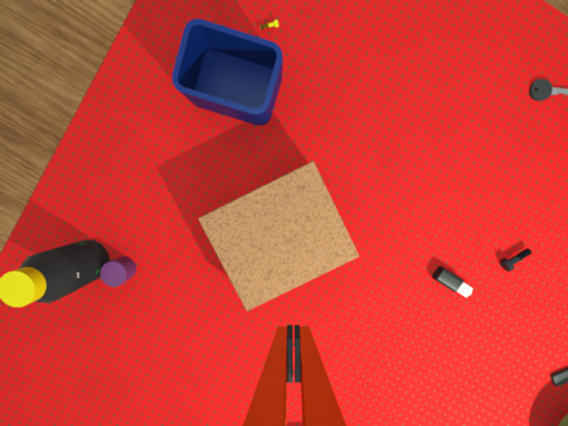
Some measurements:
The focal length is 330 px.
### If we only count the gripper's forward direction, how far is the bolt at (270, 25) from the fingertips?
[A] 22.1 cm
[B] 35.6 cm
A

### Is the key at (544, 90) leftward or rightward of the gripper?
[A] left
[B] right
B

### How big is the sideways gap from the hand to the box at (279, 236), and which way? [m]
left 0.013 m

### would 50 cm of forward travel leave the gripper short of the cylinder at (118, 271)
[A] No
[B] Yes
A

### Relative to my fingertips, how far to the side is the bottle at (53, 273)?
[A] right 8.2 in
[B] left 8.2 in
B

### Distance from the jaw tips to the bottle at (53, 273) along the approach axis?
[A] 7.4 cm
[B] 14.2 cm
B

